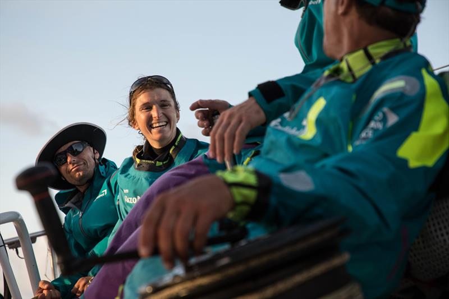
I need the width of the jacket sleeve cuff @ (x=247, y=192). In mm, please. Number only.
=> 107
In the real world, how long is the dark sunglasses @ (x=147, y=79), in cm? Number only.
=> 14.2
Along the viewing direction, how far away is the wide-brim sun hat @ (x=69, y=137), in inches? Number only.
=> 130.6
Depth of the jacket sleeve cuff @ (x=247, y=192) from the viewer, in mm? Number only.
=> 1528
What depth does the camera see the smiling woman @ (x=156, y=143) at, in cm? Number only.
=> 292.8
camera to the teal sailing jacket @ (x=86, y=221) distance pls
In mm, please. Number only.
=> 3079
